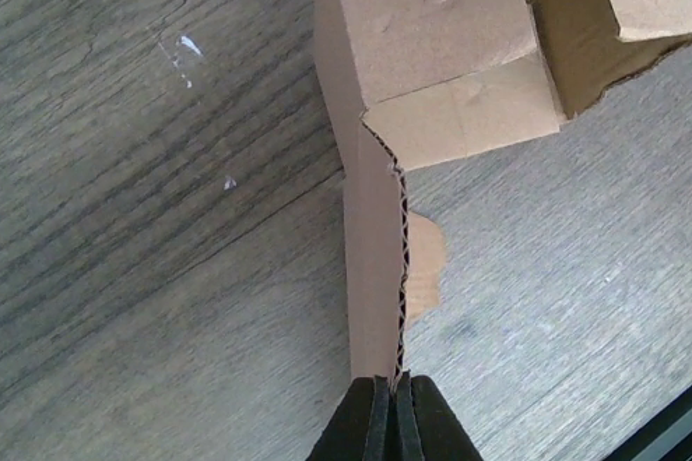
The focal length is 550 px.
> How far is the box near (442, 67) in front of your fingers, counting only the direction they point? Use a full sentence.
Along the gripper's pointing direction, the box near (442, 67) lies ahead of the fingertips by 5.5 cm.
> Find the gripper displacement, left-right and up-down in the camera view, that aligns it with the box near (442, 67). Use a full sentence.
Lining up the fingers on the box near (442, 67) means moving them 1.1 cm right and 4.8 cm up.
